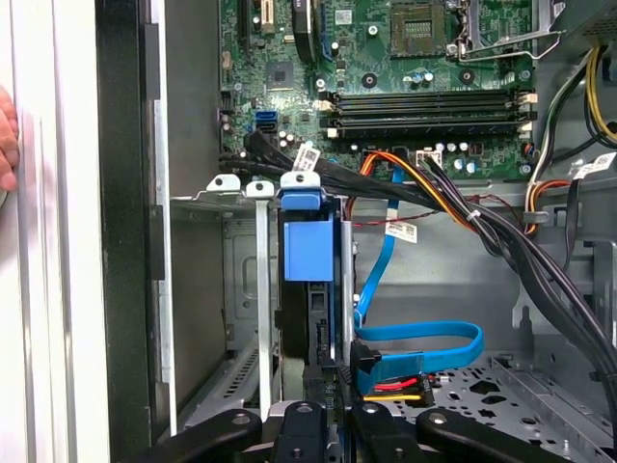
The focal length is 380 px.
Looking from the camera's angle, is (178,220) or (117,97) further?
(178,220)

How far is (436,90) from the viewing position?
11.82 inches

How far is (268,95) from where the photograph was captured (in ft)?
1.022

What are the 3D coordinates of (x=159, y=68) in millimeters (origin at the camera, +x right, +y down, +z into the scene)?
(-63, -72, 162)

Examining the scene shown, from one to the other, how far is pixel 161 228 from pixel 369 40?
237 mm

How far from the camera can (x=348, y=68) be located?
12.07 inches

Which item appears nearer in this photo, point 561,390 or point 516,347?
point 561,390

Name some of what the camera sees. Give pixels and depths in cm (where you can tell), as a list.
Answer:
- blue flat cable [424,333]
- disk [308,246]: 17.0 cm
- motherboard [405,58]: 30.2 cm
- silver drive cage [242,188]

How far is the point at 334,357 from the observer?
17.6 centimetres

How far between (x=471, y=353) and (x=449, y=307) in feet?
0.506

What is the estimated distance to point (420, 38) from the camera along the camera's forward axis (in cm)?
30.0

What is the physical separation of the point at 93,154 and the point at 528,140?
37.2 cm

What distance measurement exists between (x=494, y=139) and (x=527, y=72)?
57mm

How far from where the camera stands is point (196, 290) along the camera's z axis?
0.251 metres

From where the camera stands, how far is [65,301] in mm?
351

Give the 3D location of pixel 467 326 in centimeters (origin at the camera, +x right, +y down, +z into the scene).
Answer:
(8.0, 4.5, 19.0)

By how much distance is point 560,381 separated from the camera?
0.889ft

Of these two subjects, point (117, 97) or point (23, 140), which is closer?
point (117, 97)
